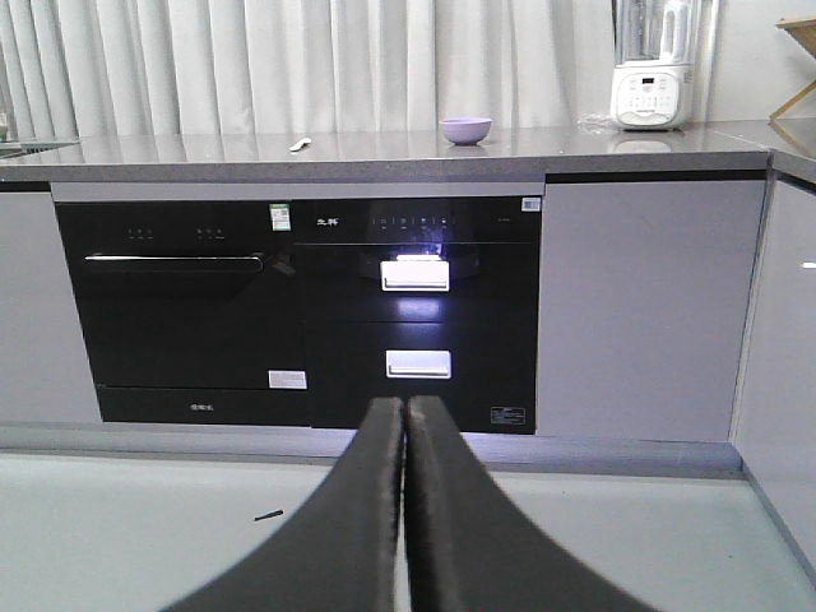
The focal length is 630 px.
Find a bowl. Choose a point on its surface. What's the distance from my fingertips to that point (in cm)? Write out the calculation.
Where the fingertips would meet: pixel (405, 443), depth ~ 12.0 cm
Bowl: pixel (463, 130), depth ~ 153.5 cm
Forward = object depth - fingertip depth = 153.5 - 12.0 = 141.5 cm
Right of the fingertips ~ 14.1 cm
Down from the fingertips ~ -41.0 cm
Straight-line distance = sqrt(forward**2 + right**2 + down**2) = sqrt(141.5**2 + 14.1**2 + (-41.0)**2) = 148.0 cm
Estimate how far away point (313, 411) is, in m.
1.665
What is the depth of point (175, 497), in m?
1.605
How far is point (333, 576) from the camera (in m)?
0.063
